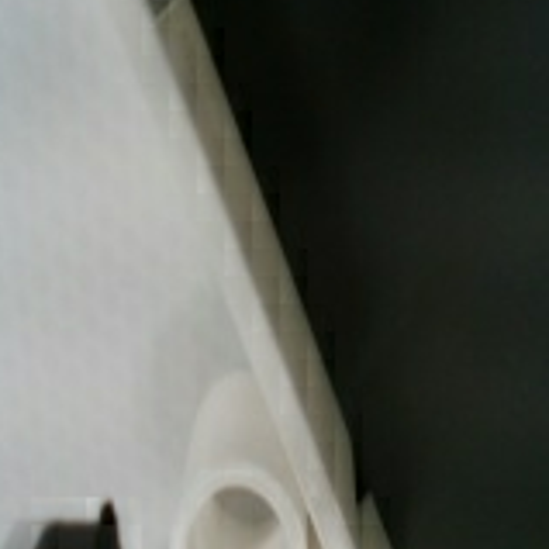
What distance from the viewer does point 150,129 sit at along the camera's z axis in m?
0.139

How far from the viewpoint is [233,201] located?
0.121m

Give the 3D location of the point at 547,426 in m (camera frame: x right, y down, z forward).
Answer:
(0.079, 0.025, 0.153)

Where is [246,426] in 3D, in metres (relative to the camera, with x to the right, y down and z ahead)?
(-0.007, 0.021, 0.134)

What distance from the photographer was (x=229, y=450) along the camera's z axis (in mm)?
130

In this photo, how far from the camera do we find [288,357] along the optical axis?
0.410 ft

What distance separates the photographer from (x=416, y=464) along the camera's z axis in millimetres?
158

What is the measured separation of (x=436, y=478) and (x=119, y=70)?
10.8 cm

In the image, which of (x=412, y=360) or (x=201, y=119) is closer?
(x=201, y=119)

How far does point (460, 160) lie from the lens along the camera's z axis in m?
0.138

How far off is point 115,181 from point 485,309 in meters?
0.100

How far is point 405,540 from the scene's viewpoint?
16.4 centimetres

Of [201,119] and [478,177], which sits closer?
[201,119]

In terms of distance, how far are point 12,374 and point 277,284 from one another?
7.8 cm

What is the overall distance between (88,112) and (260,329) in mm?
56

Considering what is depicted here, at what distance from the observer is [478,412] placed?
0.153m

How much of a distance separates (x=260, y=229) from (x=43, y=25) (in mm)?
59

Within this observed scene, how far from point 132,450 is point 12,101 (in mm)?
61

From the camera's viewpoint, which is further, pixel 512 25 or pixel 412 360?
pixel 412 360

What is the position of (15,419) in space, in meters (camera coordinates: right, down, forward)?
(-0.073, 0.023, 0.160)

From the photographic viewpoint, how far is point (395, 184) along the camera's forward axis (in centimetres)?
14.1
